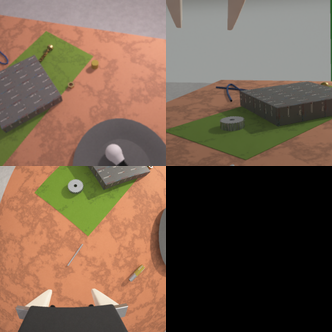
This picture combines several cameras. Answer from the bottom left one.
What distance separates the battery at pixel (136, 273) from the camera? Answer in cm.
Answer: around 31.9 cm
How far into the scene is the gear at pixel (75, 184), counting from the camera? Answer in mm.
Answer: around 286 mm
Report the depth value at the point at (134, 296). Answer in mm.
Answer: around 348 mm
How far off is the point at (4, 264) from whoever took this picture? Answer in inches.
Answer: around 12.8 in
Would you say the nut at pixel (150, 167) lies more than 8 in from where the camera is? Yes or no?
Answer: yes
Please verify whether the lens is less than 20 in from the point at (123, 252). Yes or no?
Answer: yes
